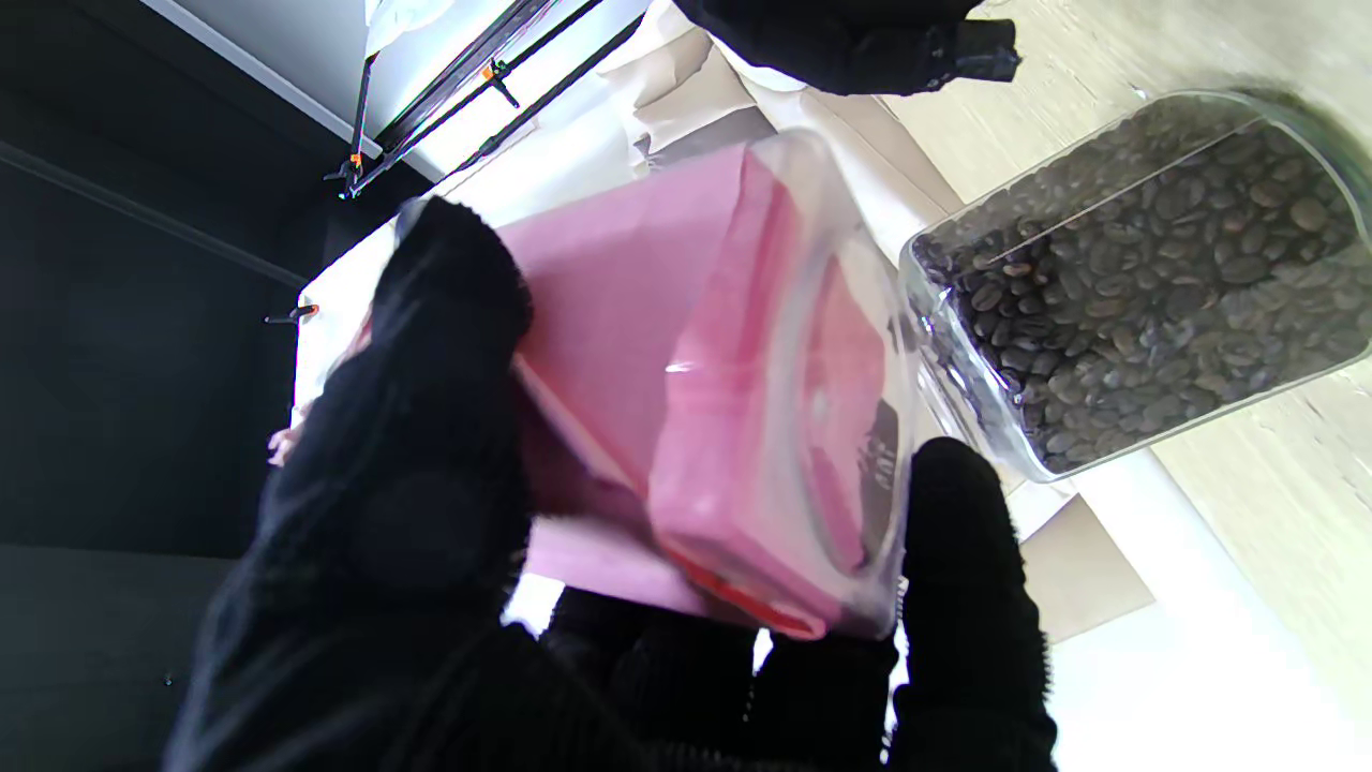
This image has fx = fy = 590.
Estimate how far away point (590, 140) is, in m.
1.086
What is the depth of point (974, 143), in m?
0.498
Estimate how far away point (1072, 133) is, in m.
0.333
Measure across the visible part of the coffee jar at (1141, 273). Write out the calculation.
Real span ≈ 11.2 cm
Opposite edges: (1088, 138), (1200, 421)
Span in the image = √((1200 - 1088)² + (421 - 138)²) = 304 px
